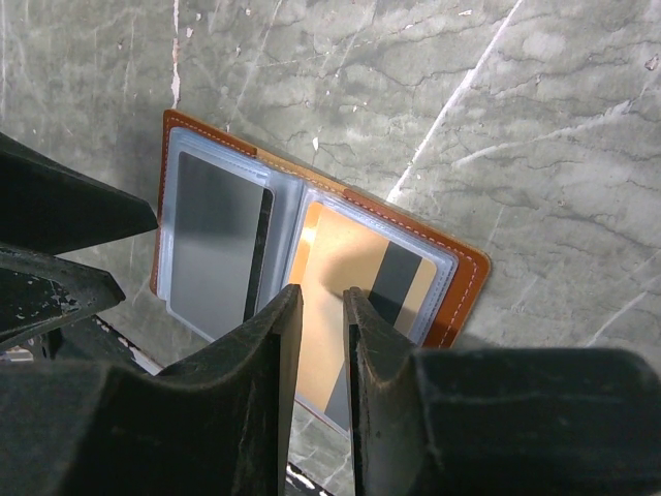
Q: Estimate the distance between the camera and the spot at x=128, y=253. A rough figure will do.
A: 0.25 metres
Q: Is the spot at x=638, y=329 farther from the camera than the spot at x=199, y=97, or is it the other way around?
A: the spot at x=199, y=97
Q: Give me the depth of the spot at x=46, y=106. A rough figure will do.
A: 0.26 metres
